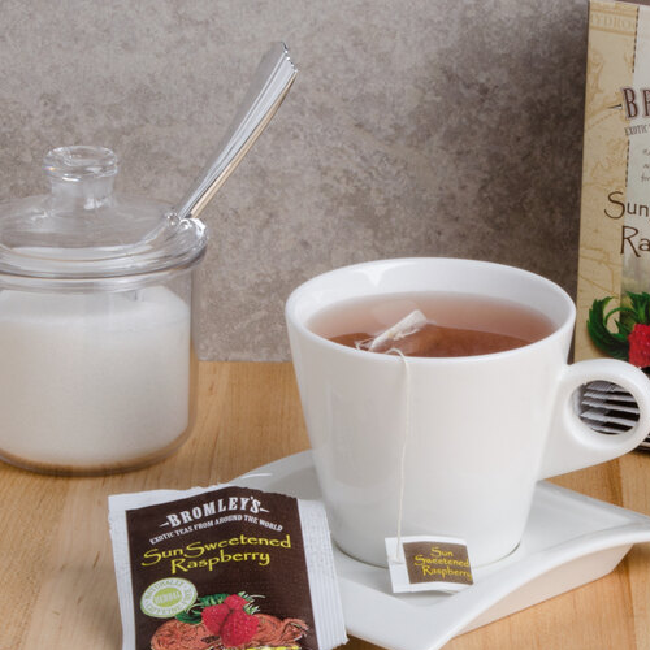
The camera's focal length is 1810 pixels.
Question: What is the direct line distance between the metal spoon seen at column 242, row 129 and the white wavy saucer seen at column 495, row 588 (meters)? Answer in JSON.
Answer: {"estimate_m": 0.207}

Question: Seen from the camera, which is farther off, the brown packet wrapper seen at column 222, row 581 or the metal spoon seen at column 242, row 129? Answer in JSON.
Answer: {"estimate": "metal spoon"}

Question: Is the surface at column 220, row 215 nearer the camera than the tea bag paper tag seen at column 428, row 563, or is it the reverse? Answer in JSON.
Answer: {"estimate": "tea bag paper tag seen at column 428, row 563"}

Question: Tell me the distance from the viewpoint to the white mug seen at column 445, row 414. Use meters. Answer in JSON.
Answer: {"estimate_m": 0.528}

Question: Find the distance between the surface at column 534, row 255 and the camera. Use meters. Answer in JSON.
Answer: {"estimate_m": 0.707}

